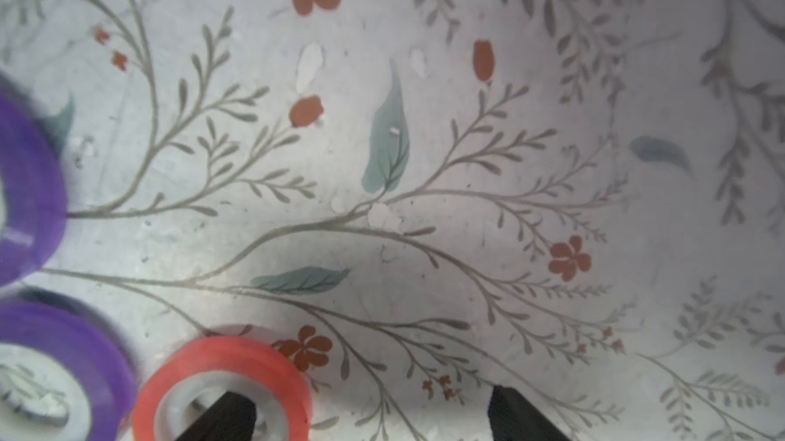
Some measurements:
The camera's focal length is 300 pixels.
Straight-line range from the fingertips to the purple tape roll at (27,341): 100 millimeters.
